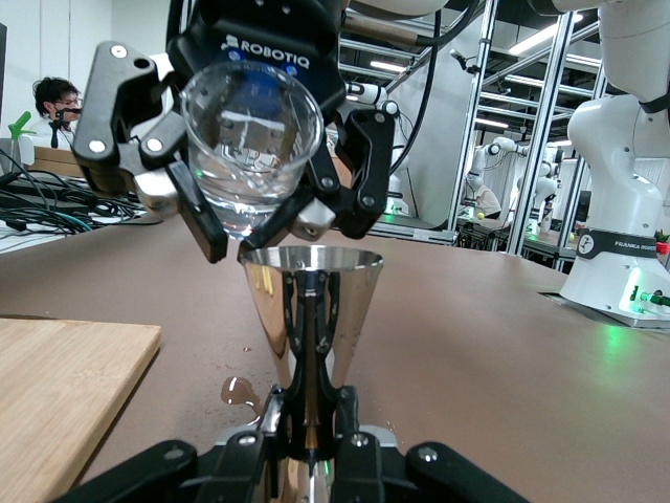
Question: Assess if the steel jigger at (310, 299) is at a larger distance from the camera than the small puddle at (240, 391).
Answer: no

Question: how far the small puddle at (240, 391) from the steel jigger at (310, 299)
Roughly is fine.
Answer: 22 centimeters

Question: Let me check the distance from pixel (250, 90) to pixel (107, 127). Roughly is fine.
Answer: 7 centimeters

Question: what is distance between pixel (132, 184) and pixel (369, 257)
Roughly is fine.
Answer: 12 centimeters

